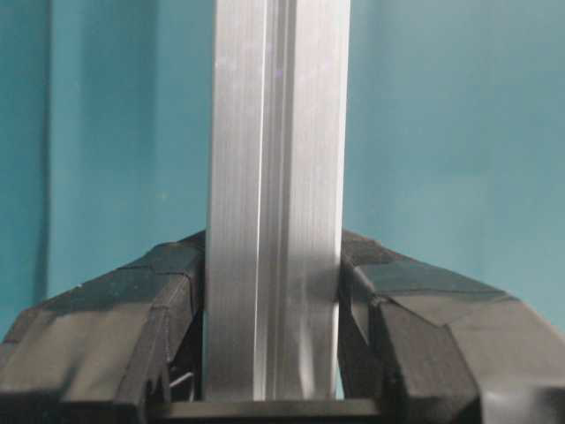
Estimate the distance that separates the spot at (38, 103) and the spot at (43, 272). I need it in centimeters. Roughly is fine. Approximately 13 cm.
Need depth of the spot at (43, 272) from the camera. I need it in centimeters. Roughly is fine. Somewhere near 44 cm.
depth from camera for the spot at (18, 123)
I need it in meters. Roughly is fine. Close to 0.43 m.
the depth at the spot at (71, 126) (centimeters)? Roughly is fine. Somewhere near 44 cm.
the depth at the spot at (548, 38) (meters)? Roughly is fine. 0.45 m.
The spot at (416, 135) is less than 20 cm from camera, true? No.
